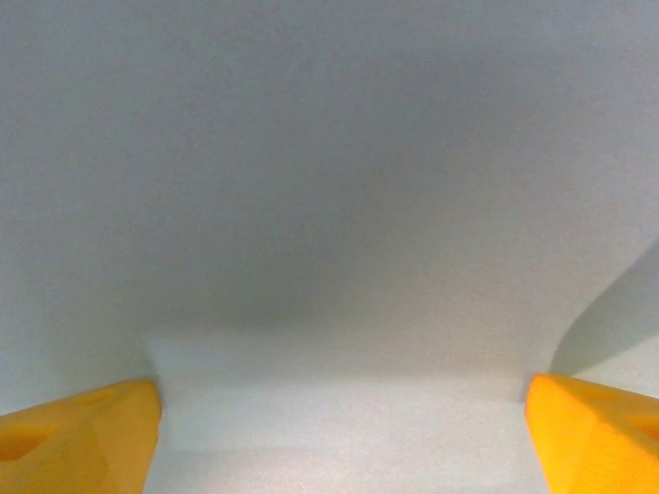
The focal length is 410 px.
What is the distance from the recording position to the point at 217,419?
0.099m

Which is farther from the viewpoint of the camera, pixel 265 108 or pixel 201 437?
pixel 201 437

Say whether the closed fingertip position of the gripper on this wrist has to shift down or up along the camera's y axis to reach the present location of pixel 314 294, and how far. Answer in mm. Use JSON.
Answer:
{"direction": "up", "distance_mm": 25}

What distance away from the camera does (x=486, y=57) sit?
69 millimetres

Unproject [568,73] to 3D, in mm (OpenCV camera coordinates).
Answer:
(41, -30, 70)

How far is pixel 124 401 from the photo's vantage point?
0.080m

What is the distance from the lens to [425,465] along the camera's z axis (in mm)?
104

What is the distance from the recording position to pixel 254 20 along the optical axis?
6.7 cm

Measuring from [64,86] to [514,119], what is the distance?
3.20 inches

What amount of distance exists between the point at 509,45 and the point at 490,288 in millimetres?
47

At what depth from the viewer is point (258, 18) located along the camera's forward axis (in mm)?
67

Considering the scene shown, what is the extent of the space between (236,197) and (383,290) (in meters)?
0.036

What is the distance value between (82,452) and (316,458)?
56 millimetres

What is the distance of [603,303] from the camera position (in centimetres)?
8.6

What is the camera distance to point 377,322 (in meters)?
0.089

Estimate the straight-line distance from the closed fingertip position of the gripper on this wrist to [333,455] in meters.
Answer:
0.021

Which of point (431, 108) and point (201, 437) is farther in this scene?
point (201, 437)

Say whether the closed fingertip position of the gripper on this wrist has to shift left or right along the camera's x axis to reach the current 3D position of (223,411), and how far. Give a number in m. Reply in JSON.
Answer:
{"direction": "left", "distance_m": 0.028}

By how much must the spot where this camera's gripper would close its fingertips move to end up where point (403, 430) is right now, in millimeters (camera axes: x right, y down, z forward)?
(16, 11, 7)

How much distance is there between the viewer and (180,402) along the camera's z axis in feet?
0.320

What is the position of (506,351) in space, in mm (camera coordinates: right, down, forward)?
(39, 24, 91)

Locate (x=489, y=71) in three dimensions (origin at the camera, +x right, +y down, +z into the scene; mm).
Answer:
(27, -31, 70)

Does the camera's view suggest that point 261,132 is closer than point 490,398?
Yes

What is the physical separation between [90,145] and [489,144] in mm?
75

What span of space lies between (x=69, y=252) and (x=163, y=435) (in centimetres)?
5.1
